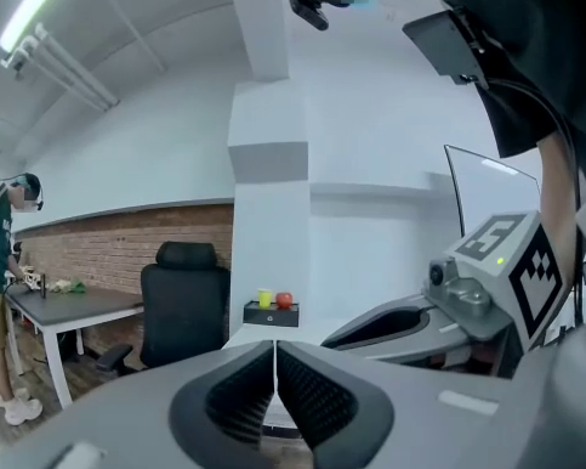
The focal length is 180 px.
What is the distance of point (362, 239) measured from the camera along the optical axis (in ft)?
3.65

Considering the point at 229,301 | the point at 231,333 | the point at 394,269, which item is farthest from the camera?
the point at 394,269

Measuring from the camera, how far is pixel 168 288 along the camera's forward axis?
2.797 ft

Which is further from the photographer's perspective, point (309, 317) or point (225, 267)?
point (225, 267)

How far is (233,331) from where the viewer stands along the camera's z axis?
86.1 centimetres

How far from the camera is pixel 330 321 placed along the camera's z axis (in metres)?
0.84

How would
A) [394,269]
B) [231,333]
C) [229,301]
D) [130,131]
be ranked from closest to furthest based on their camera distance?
[231,333] < [229,301] < [394,269] < [130,131]

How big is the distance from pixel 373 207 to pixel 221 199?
3.131ft

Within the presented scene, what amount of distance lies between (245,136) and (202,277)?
31.96 inches

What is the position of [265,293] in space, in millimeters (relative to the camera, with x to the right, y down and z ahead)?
(-127, 272, 811)

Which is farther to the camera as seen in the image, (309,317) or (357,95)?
(357,95)

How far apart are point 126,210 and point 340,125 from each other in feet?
5.55

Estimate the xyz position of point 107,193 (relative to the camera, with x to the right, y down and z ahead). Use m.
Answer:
(-1.544, -0.385, 1.097)

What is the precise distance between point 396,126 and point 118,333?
267.0 centimetres

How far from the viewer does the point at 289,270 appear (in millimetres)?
918

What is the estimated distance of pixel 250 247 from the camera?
941 millimetres

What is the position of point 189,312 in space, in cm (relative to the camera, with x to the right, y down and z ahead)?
(-55.6, 42.2, 84.6)

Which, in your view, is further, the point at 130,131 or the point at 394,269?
the point at 130,131

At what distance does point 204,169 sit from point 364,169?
3.247 feet

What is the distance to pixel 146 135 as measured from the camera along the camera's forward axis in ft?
3.84

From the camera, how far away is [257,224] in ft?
3.15

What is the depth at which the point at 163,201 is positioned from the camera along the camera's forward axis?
1.06 metres

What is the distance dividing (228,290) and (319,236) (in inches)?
25.01
